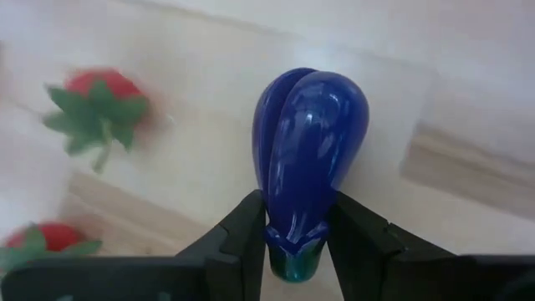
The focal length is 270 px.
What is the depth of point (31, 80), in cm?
15.2
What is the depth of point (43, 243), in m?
0.12
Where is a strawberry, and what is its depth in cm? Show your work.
Location: (101, 101)
Endpoints: (67, 135), (132, 83)
Apparent size = √((132 - 67)² + (135 - 83)²) = 83 px
True size ≈ 3.5 cm
Depth = focal length × true size / apparent size = 270 × 3.5 / 83 = 11.4 cm
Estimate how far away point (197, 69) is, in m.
0.13
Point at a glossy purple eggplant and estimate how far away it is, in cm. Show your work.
Location: (322, 124)
Endpoints: (271, 264), (340, 75)
Apparent size = √((340 - 271)² + (264 - 75)²) = 201 px
True size ≈ 6.5 cm
Depth = focal length × true size / apparent size = 270 × 6.5 / 201 = 8.7 cm
